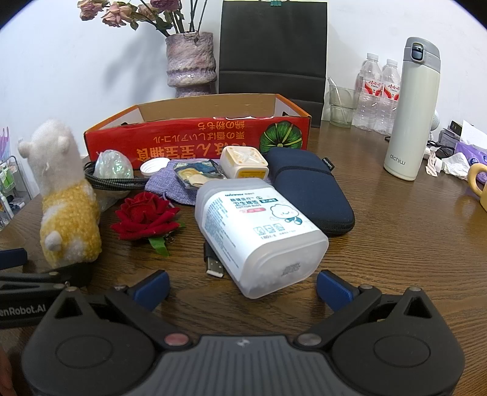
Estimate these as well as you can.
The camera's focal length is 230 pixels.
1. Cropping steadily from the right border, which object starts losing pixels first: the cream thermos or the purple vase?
the cream thermos
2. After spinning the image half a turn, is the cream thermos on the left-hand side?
yes
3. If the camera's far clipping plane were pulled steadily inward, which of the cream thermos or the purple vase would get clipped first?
the purple vase
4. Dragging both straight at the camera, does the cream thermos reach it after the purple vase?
no
